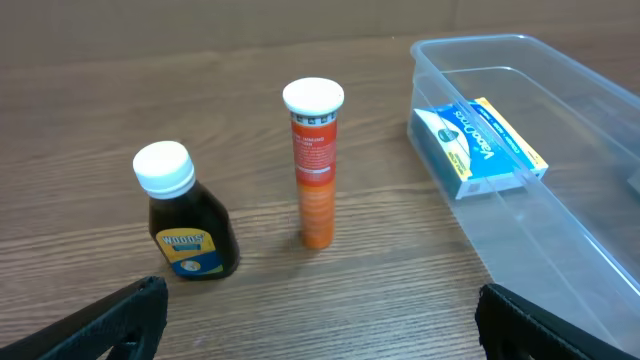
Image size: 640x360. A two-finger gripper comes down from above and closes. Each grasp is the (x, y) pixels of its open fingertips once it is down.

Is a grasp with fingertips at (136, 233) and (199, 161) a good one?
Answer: Yes

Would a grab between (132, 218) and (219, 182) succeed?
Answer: Yes

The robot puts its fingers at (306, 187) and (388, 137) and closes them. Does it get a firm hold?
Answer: No

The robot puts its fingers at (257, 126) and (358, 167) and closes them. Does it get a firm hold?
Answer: Yes

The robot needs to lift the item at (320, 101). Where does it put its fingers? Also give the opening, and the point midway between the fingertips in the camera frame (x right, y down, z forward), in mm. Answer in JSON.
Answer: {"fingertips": [[268, 137], [358, 135]], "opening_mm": 56, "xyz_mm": [-5, -27, 200]}

